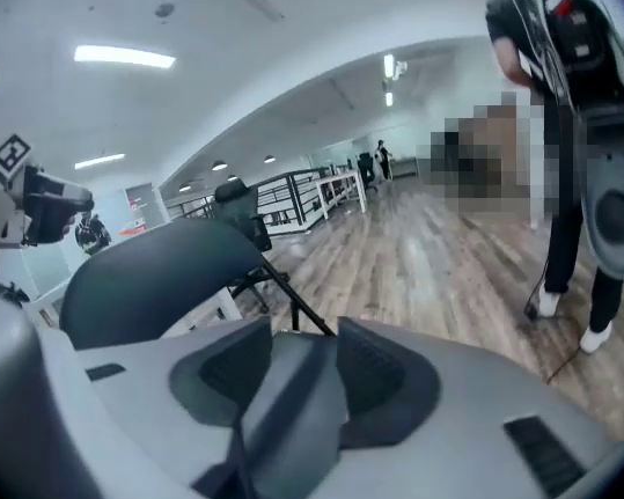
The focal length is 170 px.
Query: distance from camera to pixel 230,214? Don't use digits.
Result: One hundred sixty-five centimetres
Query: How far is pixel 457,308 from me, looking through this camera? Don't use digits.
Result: Eighty-one centimetres
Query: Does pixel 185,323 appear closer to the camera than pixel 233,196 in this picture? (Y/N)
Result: Y
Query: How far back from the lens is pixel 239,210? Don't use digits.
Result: One hundred sixty-four centimetres
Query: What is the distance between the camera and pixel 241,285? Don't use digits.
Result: One hundred forty-two centimetres
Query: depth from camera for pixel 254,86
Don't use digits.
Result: Two hundred eleven centimetres
